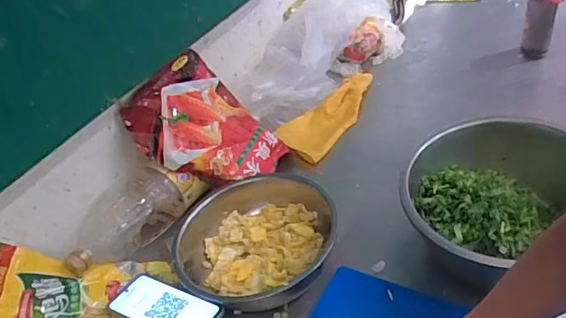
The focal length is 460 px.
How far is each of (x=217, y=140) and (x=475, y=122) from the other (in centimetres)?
45.8

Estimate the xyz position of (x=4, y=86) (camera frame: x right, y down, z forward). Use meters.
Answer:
(-0.328, -0.084, 0.615)

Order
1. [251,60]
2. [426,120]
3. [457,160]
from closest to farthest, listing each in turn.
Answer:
[457,160], [426,120], [251,60]

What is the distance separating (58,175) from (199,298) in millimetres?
290

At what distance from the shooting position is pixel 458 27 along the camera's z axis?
1265mm

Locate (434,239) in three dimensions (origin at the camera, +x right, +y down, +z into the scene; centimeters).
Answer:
(20.3, 10.8, 59.3)

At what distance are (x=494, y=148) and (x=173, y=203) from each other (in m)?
0.605

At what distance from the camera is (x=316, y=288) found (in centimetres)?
72.2

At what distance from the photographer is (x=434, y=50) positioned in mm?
1223

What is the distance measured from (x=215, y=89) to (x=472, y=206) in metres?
0.537

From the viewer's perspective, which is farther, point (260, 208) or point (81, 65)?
point (260, 208)

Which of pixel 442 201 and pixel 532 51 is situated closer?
pixel 442 201

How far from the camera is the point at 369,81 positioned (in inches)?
44.43

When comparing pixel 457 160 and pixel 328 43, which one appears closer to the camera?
pixel 457 160

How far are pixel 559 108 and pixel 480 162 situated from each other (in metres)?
0.318

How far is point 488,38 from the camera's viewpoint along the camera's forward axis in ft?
3.918

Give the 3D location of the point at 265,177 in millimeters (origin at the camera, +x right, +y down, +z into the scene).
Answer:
(-28, 34, 838)

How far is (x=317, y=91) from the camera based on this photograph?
1053 millimetres

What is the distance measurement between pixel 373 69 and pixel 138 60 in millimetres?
610

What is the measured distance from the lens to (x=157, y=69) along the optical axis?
0.872 meters

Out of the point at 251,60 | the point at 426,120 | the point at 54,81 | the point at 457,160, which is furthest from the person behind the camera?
the point at 251,60

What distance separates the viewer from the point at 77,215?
0.799 meters

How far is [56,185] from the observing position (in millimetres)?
770
